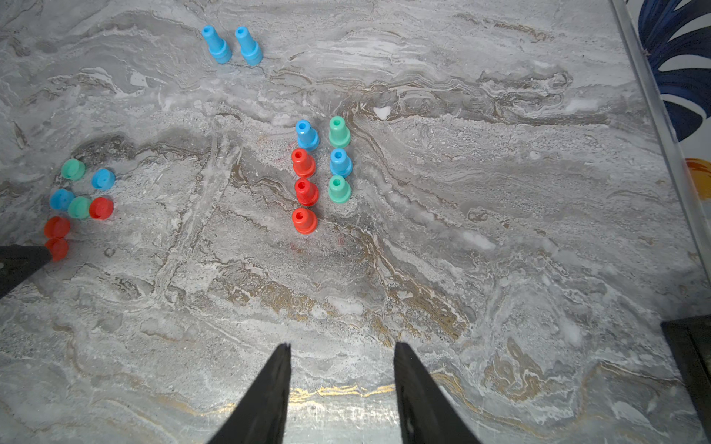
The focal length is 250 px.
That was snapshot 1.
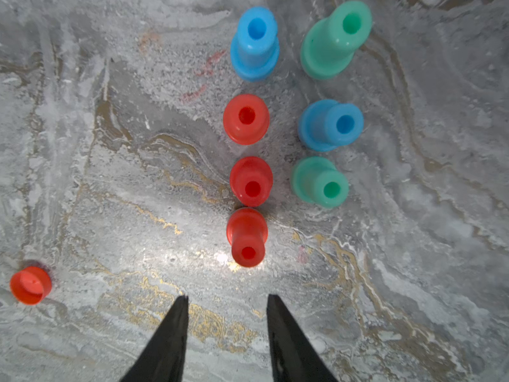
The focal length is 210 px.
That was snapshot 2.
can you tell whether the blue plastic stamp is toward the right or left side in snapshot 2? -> right
